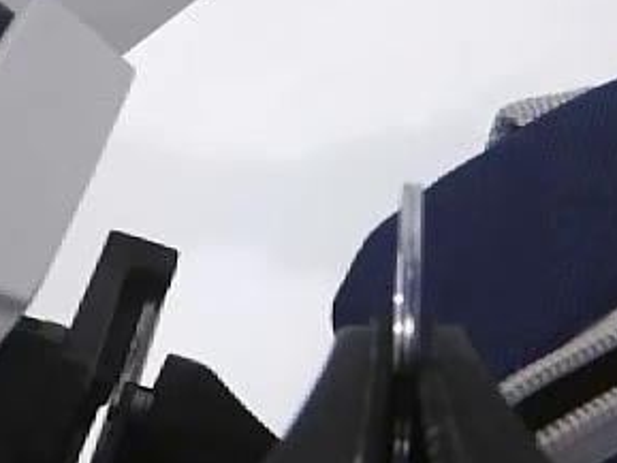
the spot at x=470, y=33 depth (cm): 65
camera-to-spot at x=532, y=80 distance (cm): 60
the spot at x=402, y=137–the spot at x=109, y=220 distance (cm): 20
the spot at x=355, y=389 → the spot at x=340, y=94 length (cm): 58
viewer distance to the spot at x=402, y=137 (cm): 61
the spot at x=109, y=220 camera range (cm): 69
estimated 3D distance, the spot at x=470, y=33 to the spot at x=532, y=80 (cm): 7
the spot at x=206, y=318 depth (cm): 58
